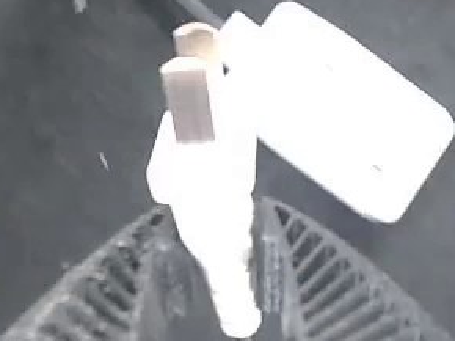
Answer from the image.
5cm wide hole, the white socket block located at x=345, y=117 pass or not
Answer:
Yep
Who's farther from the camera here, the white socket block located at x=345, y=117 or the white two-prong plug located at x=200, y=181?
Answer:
The white socket block
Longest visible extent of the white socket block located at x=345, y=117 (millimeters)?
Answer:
50mm
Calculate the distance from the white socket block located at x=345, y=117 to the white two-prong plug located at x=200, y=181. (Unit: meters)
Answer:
0.058m
